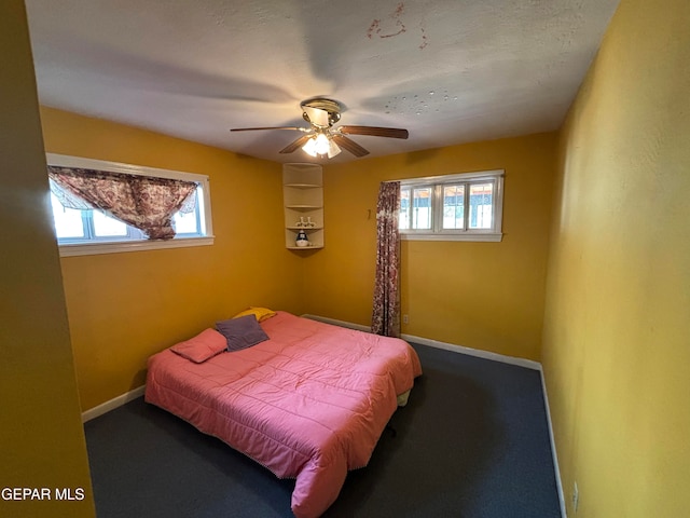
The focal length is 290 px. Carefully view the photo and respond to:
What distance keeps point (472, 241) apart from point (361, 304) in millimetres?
1756

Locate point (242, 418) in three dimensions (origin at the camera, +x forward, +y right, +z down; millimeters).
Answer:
(1843, -664, 1025)

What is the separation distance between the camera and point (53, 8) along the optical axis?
3.81 ft

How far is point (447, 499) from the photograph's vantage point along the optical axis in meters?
1.67

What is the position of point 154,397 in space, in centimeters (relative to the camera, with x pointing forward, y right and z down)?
(240, -160, 116)

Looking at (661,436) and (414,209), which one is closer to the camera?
(661,436)

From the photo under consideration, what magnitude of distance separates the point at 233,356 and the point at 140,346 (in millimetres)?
928

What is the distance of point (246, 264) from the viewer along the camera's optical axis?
3.70m

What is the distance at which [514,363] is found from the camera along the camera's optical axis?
3.15 m

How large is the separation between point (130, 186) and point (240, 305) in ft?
5.75

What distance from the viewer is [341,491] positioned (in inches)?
67.9

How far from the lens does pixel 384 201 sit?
3676 mm

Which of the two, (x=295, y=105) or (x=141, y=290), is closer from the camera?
(x=295, y=105)

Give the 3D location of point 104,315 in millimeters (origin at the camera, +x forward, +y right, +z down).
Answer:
(2457, -2071, 486)

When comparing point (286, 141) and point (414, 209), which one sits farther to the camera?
point (414, 209)

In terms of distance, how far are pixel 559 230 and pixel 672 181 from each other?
72.7 inches

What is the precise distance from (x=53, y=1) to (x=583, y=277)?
2642 mm

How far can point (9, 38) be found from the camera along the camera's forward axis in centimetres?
57

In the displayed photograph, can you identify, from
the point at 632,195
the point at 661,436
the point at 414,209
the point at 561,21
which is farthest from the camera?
the point at 414,209

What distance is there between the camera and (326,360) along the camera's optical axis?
245cm

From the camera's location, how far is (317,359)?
248 centimetres

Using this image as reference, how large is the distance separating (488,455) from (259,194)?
3.57 m

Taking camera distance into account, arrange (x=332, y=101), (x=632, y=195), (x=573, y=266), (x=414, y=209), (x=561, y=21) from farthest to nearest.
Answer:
(x=414, y=209) → (x=332, y=101) → (x=573, y=266) → (x=561, y=21) → (x=632, y=195)
